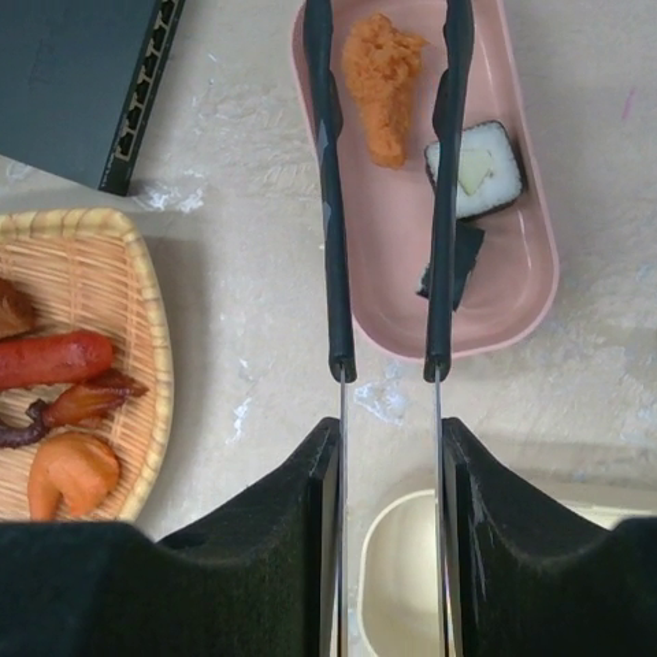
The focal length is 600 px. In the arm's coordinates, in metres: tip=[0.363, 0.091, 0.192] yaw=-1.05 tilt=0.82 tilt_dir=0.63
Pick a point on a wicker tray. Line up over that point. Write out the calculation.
Wicker tray: pixel (71, 256)
Going straight down, the gripper lands at: (428, 391)
Offset right in the image ≈ -0.191 m
Offset up in the image ≈ 0.069 m
Image right, in the arm's axes = (cos(yaw), sin(yaw)) = (cos(-1.05), sin(-1.05)) = (0.498, -0.867)
Image up, in the arm's axes = (-sin(yaw), cos(yaw)) = (0.867, 0.498)
Move = offset right × image right + offset up × image up = -0.191 × (0.498, -0.867) + 0.069 × (0.867, 0.498) = (-0.035, 0.200) m
Goal = tip + move = (0.363, 0.091) + (-0.035, 0.200) = (0.328, 0.291) m
Distance to move = √((-0.035)² + 0.200²) = 0.203 m
Lined up already (within 0.02 m)? 0.203 ≥ 0.02, so no
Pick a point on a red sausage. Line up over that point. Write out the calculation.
Red sausage: pixel (67, 356)
Going straight down, the gripper lands at: (428, 391)
Offset right in the image ≈ -0.187 m
Offset up in the image ≈ 0.016 m
Image right, in the arm's axes = (cos(yaw), sin(yaw)) = (cos(-1.05), sin(-1.05)) = (0.498, -0.867)
Image up, in the arm's axes = (-sin(yaw), cos(yaw)) = (0.867, 0.498)
Move = offset right × image right + offset up × image up = -0.187 × (0.498, -0.867) + 0.016 × (0.867, 0.498) = (-0.079, 0.170) m
Goal = tip + move = (0.363, 0.091) + (-0.079, 0.170) = (0.284, 0.261) m
Distance to move = √((-0.079)² + 0.170²) = 0.187 m
Lined up already (within 0.02 m)? 0.187 ≥ 0.02, so no
